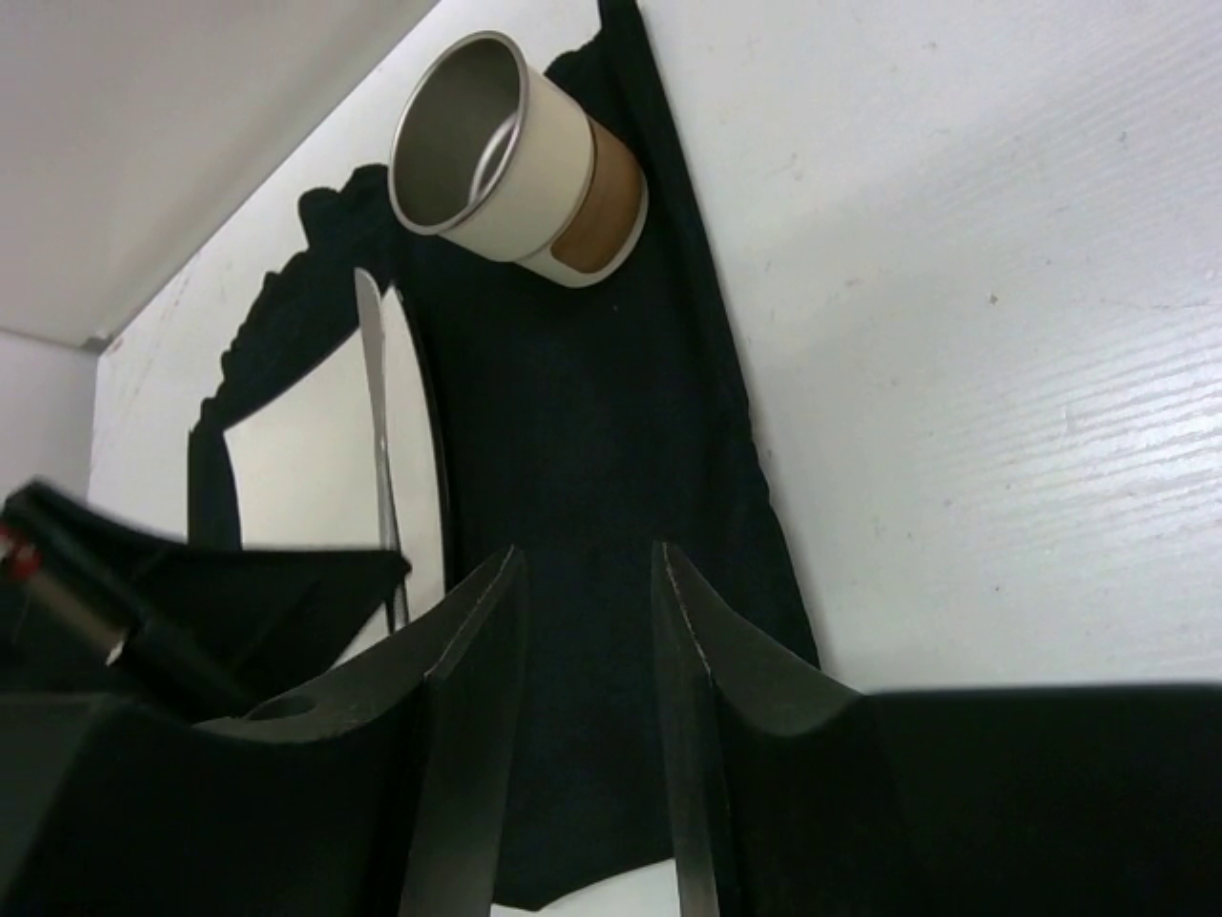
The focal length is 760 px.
Prompt: nearer the camera? the silver utensil or the cup
Response: The cup.

Prompt: Longest visible extent of the cup?
Response: Around 10.2 centimetres.

Prompt: How wide do my fingers need to spread to hold the cup?
Response: Around 6.7 centimetres.

